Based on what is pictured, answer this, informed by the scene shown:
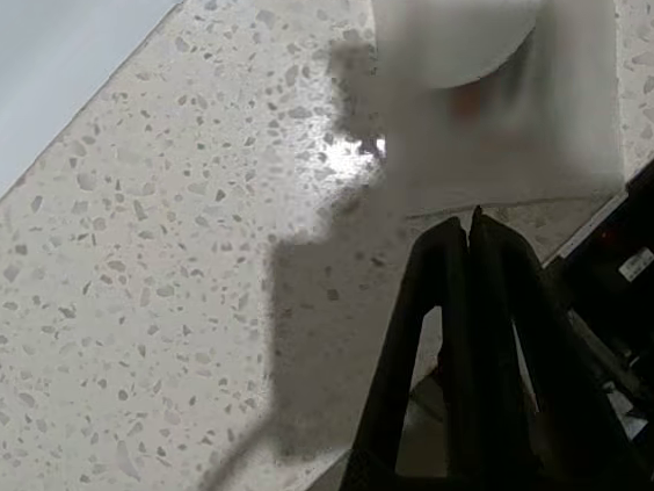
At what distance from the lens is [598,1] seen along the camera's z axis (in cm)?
20.1

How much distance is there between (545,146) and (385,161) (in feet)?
0.15

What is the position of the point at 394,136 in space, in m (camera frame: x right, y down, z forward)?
(0.020, -0.031, 0.215)

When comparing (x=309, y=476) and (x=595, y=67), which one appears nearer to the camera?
(x=595, y=67)

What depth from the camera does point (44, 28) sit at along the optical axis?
0.36 m

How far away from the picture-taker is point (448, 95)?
208 millimetres

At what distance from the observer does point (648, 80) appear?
8.19 inches

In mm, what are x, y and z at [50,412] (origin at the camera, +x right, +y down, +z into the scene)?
(-85, 52, 243)

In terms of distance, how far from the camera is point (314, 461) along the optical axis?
0.776 feet

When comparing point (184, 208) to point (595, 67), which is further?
point (184, 208)

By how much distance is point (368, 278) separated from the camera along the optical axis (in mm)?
226

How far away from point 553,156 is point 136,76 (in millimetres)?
121

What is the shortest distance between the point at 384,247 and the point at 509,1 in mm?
77

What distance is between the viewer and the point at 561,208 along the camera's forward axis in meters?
0.21

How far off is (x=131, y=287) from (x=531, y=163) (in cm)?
12.4

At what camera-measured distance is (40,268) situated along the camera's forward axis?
0.772ft
